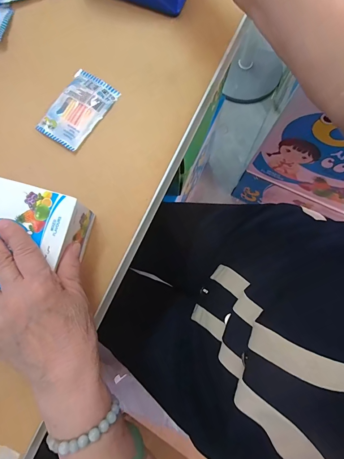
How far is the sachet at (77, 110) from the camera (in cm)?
37.3
